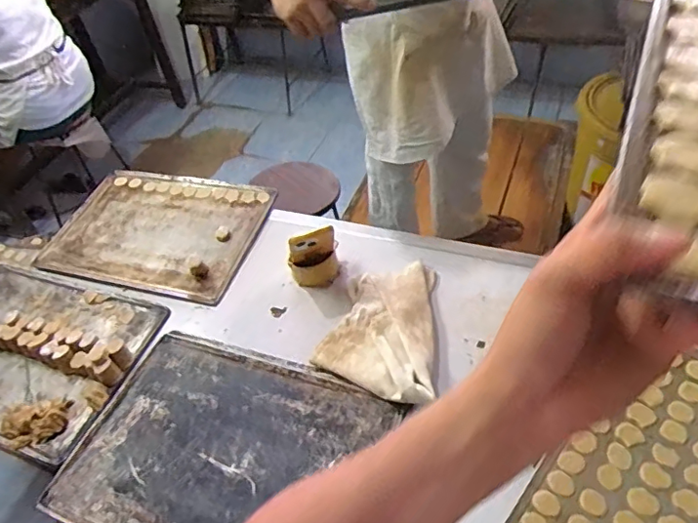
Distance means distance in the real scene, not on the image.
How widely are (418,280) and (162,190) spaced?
67.8 centimetres

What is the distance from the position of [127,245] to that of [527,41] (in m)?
2.001

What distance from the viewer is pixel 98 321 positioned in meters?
1.051

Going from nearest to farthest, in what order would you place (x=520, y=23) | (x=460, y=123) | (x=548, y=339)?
(x=548, y=339)
(x=460, y=123)
(x=520, y=23)

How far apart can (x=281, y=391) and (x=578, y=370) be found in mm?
662

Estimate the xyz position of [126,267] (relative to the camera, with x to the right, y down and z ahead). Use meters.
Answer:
(-0.464, 0.013, 1.135)

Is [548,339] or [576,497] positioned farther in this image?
[576,497]

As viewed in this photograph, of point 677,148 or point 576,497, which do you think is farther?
point 576,497

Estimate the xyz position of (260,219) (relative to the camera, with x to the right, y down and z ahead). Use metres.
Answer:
(-0.196, -0.093, 1.214)

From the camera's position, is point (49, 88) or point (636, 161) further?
point (49, 88)

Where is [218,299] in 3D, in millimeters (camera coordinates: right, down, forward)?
(-256, 73, 1071)

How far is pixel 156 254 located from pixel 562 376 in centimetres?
105.2

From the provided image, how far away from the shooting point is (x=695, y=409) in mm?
748

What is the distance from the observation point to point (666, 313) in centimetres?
28.8

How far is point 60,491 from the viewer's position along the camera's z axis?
80.0cm

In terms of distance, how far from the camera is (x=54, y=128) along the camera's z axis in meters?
2.043

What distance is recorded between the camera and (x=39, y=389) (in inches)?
37.41

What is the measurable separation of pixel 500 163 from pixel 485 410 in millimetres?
1959

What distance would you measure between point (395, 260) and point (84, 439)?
25.39 inches

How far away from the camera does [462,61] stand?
1.313 meters

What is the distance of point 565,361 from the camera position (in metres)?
0.284

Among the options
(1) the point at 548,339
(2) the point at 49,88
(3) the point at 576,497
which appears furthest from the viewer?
(2) the point at 49,88

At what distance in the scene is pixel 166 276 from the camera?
3.685ft
